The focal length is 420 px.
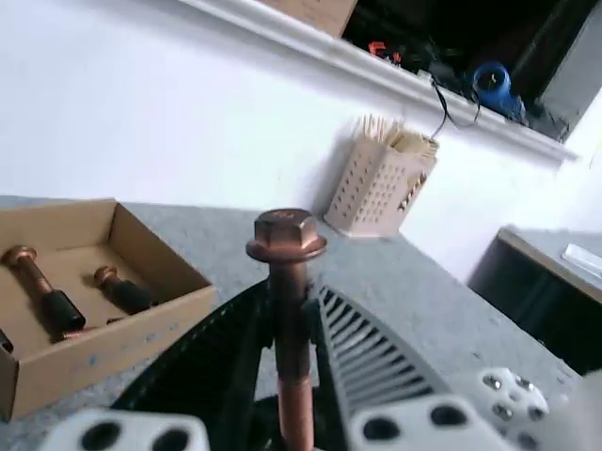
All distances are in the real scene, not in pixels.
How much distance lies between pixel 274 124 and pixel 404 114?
0.260 metres

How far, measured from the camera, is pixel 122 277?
390 mm

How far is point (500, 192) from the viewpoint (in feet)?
3.291

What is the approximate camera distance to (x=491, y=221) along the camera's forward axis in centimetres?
105.6

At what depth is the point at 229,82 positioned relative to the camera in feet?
1.676

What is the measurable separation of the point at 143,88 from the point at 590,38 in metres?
0.963

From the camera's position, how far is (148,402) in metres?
0.085

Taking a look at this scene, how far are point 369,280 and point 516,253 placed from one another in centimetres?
80.9

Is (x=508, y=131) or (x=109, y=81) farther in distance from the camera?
(x=508, y=131)

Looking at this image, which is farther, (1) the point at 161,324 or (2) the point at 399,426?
(1) the point at 161,324

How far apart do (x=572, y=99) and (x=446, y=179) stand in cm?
43.2

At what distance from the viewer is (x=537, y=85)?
3.091ft

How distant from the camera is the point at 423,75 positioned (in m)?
0.691

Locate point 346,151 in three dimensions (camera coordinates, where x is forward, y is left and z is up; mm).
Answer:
(692, -77, 121)

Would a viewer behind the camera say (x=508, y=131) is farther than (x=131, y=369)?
Yes

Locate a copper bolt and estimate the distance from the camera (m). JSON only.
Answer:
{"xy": [288, 311], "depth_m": 0.117}

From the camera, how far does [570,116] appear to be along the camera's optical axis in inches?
40.59

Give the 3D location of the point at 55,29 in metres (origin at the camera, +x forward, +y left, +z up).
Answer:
(0.385, 0.221, 0.178)
